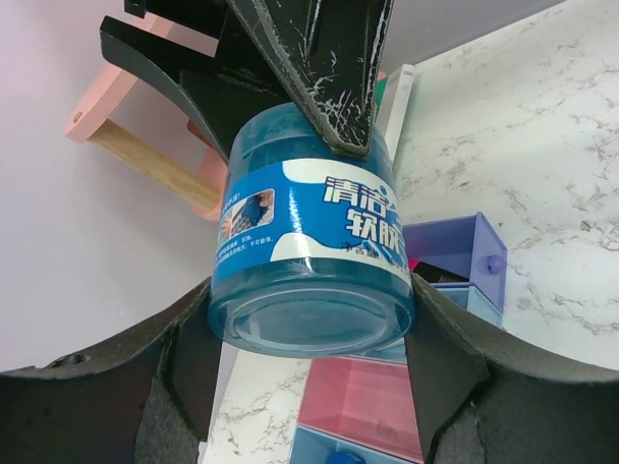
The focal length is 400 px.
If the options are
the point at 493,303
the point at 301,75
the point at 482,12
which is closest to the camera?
the point at 301,75

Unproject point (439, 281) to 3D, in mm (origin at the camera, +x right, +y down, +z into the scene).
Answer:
(142, 54, 431)

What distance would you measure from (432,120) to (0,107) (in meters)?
0.55

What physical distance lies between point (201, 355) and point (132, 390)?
38 millimetres

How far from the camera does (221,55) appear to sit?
0.633 ft

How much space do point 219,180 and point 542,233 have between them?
1.239ft

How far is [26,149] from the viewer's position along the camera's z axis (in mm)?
469

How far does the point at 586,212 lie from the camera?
1.251ft

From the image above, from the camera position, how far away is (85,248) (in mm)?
502

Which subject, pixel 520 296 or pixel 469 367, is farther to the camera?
pixel 520 296

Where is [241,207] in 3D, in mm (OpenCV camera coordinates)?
(-20, -8, 122)

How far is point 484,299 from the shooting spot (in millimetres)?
358

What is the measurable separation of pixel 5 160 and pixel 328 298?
0.50 metres

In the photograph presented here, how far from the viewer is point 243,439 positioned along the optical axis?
541 mm

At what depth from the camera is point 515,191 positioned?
0.44m

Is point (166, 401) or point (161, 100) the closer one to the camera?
point (166, 401)

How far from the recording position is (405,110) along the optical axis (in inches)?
23.75

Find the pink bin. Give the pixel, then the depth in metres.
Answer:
(366, 406), 0.438 metres
